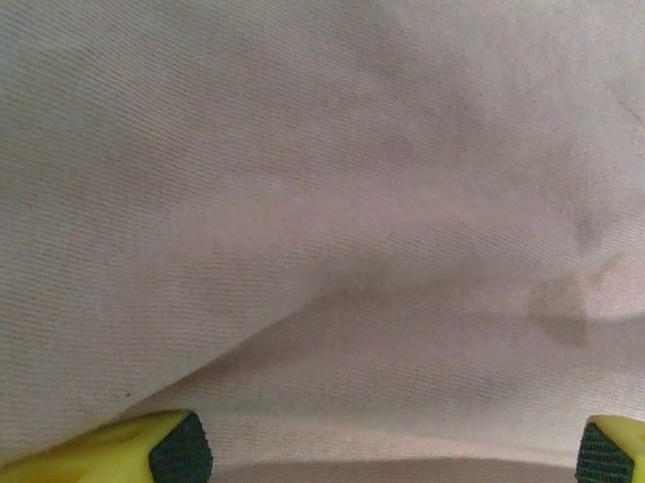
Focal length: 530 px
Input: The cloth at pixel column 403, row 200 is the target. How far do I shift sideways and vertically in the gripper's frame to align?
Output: 0.1 inches to the right and 1.4 inches up
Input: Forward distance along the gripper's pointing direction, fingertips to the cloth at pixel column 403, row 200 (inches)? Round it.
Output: 1 inch
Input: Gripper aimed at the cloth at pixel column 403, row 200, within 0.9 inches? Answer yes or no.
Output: No
